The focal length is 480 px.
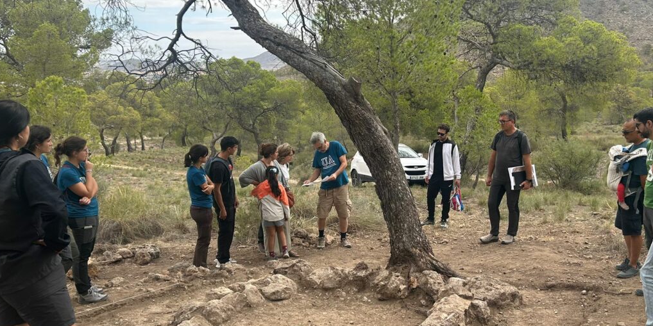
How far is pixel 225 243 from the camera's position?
574 centimetres

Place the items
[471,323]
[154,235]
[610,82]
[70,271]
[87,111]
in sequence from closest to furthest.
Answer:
[471,323]
[70,271]
[154,235]
[87,111]
[610,82]

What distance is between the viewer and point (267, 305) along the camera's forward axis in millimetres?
4238

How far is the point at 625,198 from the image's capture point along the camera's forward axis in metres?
4.63

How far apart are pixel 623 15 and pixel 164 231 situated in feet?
264

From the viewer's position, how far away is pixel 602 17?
6723cm

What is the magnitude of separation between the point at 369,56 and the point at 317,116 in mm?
17482

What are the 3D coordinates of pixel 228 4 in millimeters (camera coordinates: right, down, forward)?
(-1056, -1707, 5189)

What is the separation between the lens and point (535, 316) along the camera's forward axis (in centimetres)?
391

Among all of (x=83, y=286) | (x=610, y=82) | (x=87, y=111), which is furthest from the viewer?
(x=610, y=82)

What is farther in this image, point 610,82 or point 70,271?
point 610,82

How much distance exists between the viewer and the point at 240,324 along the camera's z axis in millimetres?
3814

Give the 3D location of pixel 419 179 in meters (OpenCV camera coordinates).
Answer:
(2.66, 0.48, 13.64)

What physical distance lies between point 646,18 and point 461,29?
68068 mm

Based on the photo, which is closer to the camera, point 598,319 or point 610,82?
point 598,319

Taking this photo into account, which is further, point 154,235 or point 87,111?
point 87,111

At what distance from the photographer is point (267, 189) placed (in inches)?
232

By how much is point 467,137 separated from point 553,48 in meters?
5.88

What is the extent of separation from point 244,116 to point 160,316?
1152 inches

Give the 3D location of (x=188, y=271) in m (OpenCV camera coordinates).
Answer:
(-1.51, 1.19, 5.35)

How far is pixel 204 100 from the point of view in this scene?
7.24m

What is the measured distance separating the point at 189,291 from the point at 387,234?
3417mm

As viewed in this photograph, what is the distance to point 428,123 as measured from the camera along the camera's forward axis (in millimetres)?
17762
